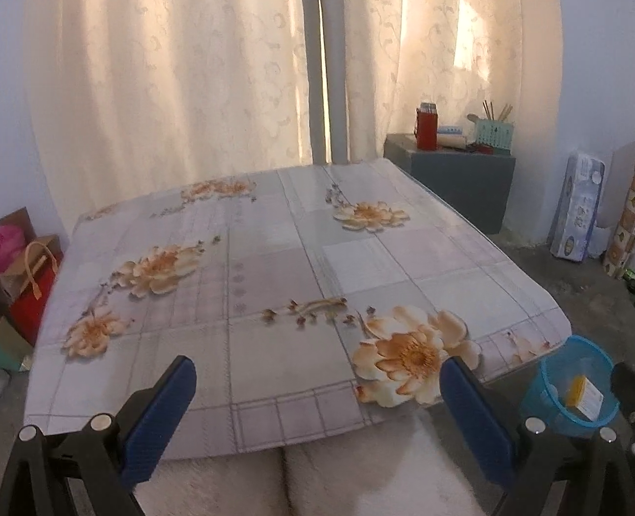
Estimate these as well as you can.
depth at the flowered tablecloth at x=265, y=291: 31.3 cm
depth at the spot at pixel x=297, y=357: 24.0 cm
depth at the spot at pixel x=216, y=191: 56.4 cm
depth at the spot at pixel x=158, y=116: 96.9 cm
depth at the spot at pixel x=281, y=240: 39.8 cm
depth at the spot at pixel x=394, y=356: 23.2 cm
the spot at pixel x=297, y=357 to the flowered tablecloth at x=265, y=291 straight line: 9.5 cm
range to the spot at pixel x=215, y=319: 28.0 cm
